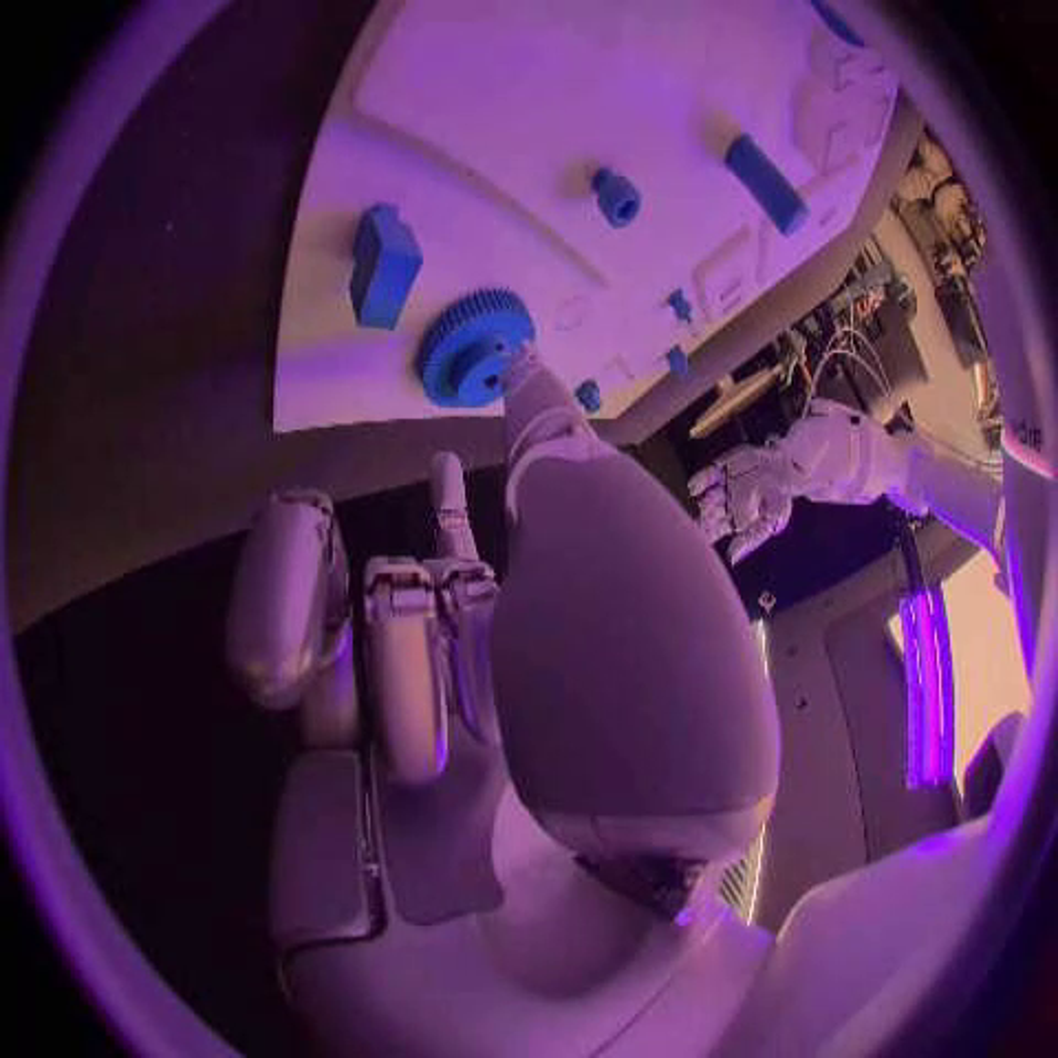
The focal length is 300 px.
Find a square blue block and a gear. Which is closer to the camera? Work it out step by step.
Square blue block: pixel (380, 263), depth ≈ 5.9 cm
Gear: pixel (472, 347), depth ≈ 11.9 cm
Comparison: 5.9 < 11.9
Closer to the camera: square blue block
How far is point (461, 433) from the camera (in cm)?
22.5
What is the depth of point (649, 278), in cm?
15.5
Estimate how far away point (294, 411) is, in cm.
10.8
